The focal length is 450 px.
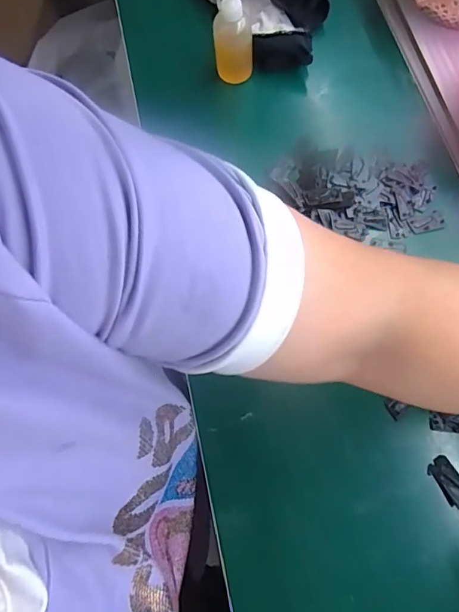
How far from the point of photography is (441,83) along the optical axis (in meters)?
0.460

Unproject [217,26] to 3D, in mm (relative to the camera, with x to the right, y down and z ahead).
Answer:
(-11, -272, 407)

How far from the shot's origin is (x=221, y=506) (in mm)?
374

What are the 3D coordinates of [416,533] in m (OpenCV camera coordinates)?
(0.141, 0.165, 0.353)

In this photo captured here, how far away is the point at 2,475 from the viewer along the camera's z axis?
193mm

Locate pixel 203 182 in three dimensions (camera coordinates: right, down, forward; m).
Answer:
(-0.011, -0.056, 0.194)

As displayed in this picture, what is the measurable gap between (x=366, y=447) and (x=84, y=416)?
243mm

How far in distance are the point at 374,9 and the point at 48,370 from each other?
52.2 centimetres

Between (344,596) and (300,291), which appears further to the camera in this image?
(344,596)

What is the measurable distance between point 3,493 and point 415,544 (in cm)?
29.2

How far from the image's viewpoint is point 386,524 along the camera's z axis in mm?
359

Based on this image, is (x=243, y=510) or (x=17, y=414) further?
(x=243, y=510)

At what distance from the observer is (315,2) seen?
45.0 cm

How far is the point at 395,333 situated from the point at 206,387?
19.8cm

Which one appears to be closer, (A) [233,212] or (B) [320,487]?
(A) [233,212]

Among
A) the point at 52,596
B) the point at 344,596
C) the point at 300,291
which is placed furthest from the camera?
the point at 344,596

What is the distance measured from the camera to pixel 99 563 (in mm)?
265

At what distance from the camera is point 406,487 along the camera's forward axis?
0.365 m

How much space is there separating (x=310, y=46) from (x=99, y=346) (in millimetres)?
405

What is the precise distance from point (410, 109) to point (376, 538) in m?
0.416

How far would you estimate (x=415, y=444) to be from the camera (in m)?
0.372

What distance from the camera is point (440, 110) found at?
1.514 feet

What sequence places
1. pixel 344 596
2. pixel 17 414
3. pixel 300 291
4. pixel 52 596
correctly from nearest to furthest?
1. pixel 17 414
2. pixel 300 291
3. pixel 52 596
4. pixel 344 596
